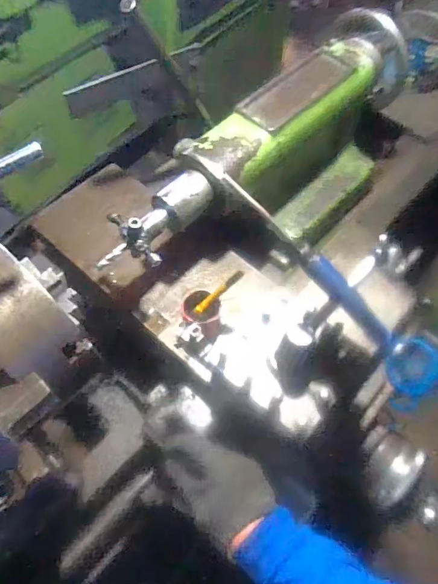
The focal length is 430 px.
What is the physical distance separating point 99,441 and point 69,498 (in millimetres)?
153

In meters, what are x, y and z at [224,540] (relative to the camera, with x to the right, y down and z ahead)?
(0.005, 0.260, 0.453)

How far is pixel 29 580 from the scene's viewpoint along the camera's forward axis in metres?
0.59

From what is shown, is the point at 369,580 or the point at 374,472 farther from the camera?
the point at 374,472

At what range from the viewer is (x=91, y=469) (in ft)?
2.65

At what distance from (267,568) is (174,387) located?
321 mm

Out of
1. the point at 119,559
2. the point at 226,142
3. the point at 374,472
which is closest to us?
the point at 374,472

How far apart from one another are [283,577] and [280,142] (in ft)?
1.91

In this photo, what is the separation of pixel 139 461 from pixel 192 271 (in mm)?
340

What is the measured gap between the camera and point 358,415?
0.61 m

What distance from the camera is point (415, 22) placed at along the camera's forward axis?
1325 mm

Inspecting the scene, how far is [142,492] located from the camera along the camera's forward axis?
2.403 feet

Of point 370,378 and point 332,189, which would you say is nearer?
point 370,378

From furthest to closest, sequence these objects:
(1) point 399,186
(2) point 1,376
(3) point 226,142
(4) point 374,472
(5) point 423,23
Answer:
(5) point 423,23 → (1) point 399,186 → (3) point 226,142 → (4) point 374,472 → (2) point 1,376

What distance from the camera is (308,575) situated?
0.42 m

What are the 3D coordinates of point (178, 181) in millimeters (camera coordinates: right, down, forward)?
(-63, -171, 673)

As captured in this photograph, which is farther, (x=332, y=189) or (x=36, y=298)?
(x=332, y=189)

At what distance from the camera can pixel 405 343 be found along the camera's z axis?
77.5 cm

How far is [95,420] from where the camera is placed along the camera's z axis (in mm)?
819

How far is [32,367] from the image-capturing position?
0.46 m

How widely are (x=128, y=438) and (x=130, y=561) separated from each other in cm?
33.6

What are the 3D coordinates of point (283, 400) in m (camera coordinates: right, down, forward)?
(0.070, 0.119, 0.474)

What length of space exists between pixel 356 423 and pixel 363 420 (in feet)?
0.05
